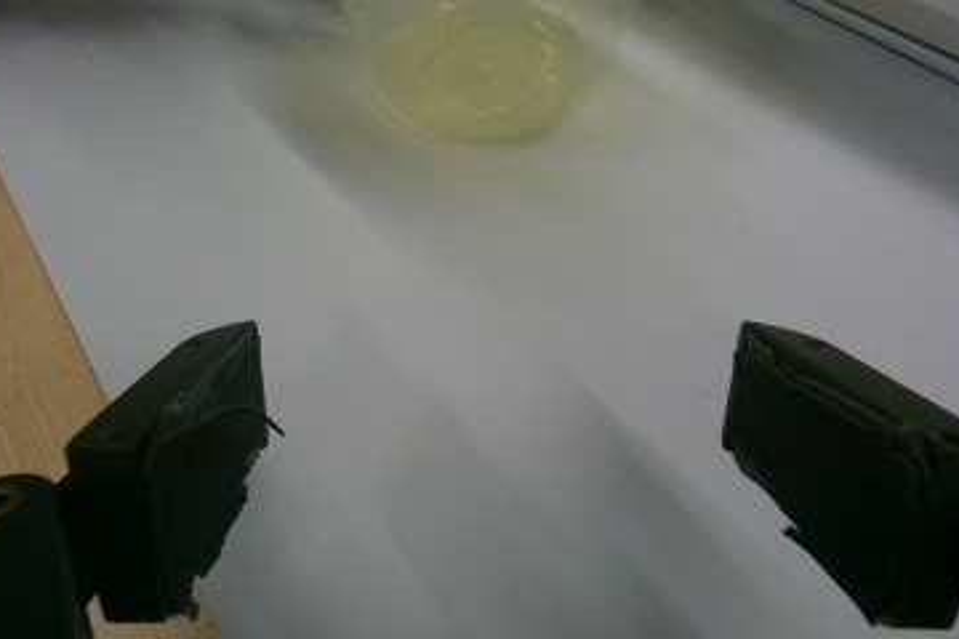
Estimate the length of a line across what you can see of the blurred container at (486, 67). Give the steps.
Real span: about 7.3 cm
Edges: (374, 71), (590, 71)
Apparent span = 590 - 374 = 216 px
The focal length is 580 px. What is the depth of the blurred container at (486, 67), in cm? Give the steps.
Depth = focal length * real span / apparent span = 580 * 7.3 / 216 = 19.6 cm
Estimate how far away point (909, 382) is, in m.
0.13
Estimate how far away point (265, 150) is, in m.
0.18
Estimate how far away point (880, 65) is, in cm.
18.5
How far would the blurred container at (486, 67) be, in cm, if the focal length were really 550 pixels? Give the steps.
Depth = focal length * real span / apparent span = 550 * 7.3 / 216 = 18.6 cm
